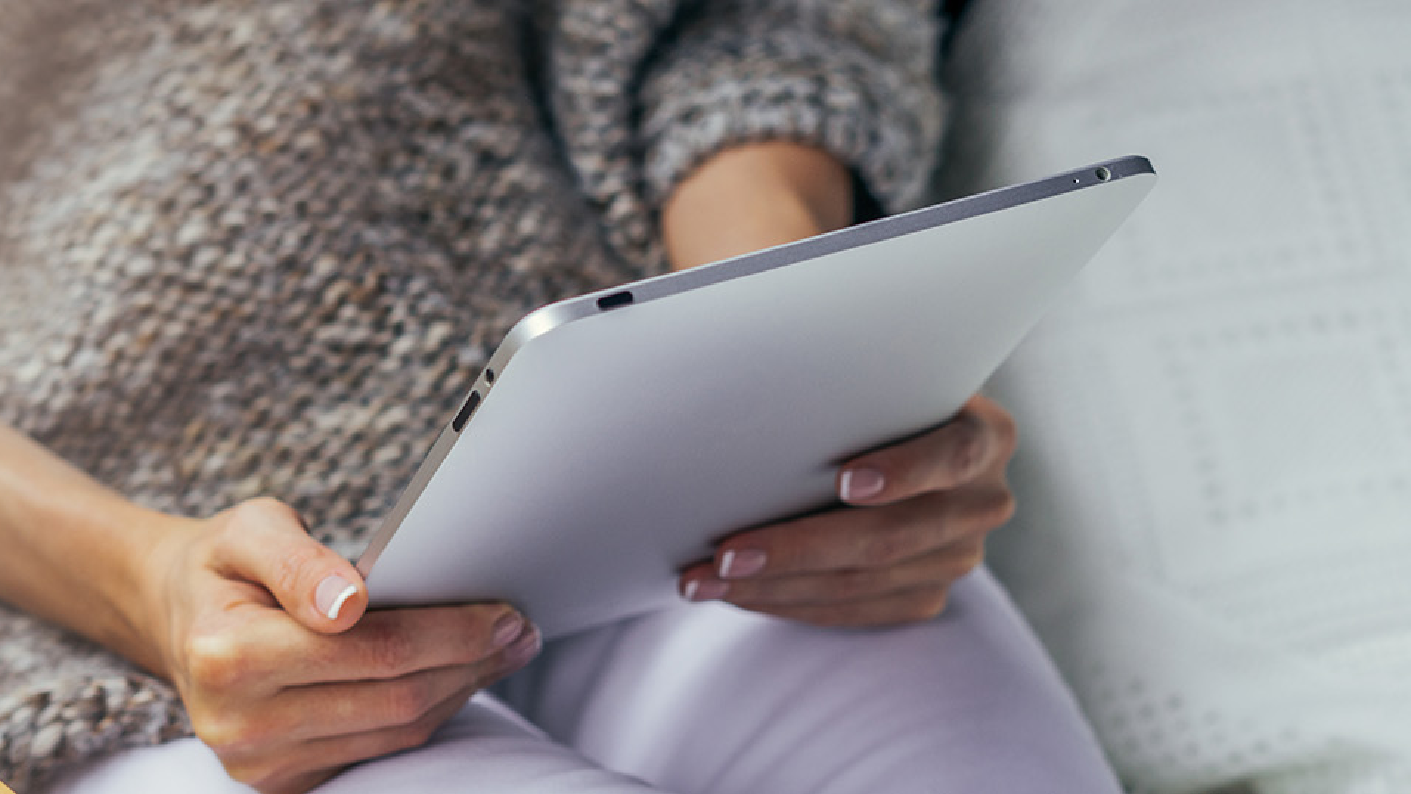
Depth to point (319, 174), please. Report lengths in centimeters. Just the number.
80.1
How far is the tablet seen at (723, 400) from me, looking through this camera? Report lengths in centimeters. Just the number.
54.2
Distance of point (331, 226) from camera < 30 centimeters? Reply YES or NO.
NO
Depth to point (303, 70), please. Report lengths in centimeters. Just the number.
81.2
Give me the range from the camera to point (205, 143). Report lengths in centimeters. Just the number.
79.0
